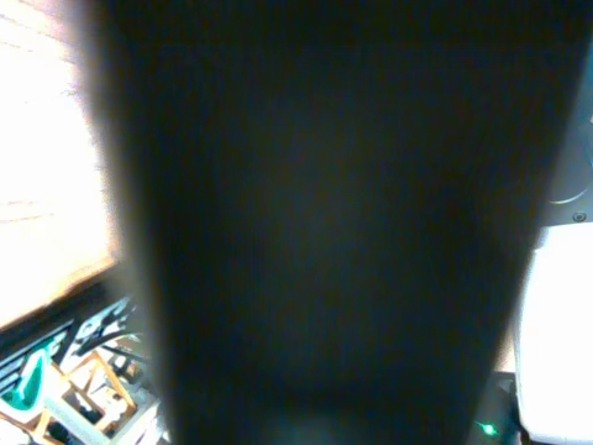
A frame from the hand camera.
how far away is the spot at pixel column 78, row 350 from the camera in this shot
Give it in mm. 378mm
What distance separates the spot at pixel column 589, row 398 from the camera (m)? 0.257m
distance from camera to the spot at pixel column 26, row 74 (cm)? 17.6cm
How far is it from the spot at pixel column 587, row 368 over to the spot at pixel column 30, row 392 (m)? 0.420m
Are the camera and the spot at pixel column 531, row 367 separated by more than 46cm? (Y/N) N
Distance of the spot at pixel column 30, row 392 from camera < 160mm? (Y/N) N
